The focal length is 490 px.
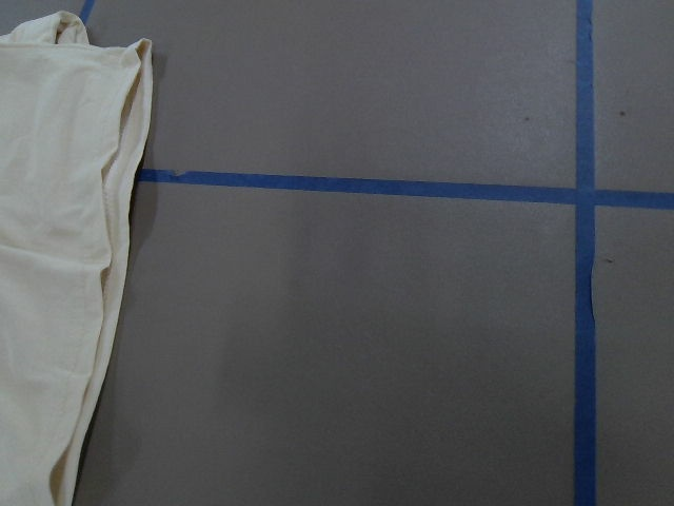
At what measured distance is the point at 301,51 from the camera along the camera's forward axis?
0.358 m

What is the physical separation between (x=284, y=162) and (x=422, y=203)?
97 millimetres

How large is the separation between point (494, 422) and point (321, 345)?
3.94 inches

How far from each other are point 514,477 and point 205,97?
0.316 metres

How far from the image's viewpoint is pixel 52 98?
38.2 centimetres

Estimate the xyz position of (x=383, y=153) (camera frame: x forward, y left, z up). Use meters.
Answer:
(0.314, -0.029, 0.063)

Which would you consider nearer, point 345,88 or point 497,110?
point 497,110

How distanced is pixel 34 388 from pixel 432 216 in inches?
10.49

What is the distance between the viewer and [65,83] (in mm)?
381

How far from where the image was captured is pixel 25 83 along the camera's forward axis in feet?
1.273

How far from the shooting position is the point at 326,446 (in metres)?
0.260

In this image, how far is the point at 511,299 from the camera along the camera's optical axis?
0.267 meters

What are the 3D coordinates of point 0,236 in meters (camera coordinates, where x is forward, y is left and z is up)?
(0.333, 0.232, 0.010)

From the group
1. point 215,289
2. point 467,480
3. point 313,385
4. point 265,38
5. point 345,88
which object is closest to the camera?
point 467,480

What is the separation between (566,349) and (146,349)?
24.1 cm

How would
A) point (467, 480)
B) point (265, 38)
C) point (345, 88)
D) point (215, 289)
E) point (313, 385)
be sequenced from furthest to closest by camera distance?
1. point (265, 38)
2. point (345, 88)
3. point (215, 289)
4. point (313, 385)
5. point (467, 480)

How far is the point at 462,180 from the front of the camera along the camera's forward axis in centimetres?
29.8

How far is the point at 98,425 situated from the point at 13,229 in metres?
0.153

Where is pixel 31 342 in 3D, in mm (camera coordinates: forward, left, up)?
(311, 197, -58)

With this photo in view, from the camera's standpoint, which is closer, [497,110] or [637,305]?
[637,305]

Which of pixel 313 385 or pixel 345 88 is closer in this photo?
pixel 313 385

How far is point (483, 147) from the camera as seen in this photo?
0.992ft

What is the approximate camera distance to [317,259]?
0.978 ft
